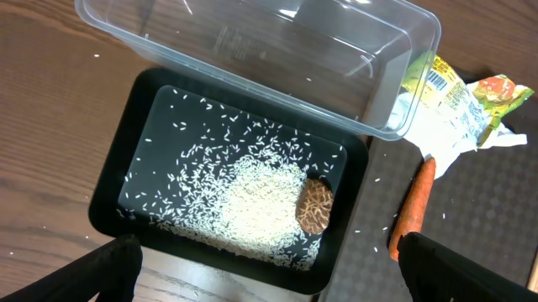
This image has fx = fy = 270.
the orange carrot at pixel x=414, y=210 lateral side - Right.
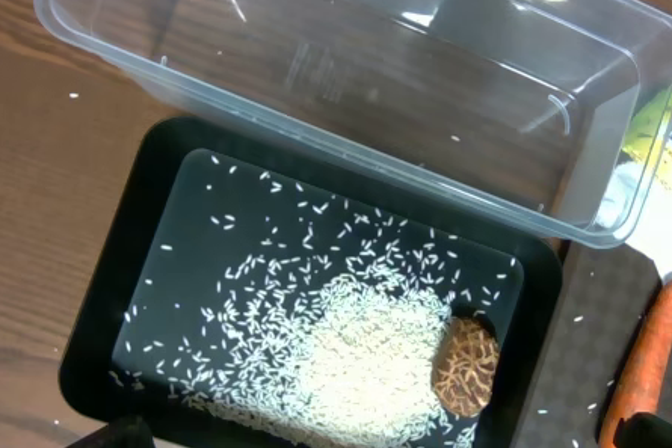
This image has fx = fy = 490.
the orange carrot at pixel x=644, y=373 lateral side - Right.
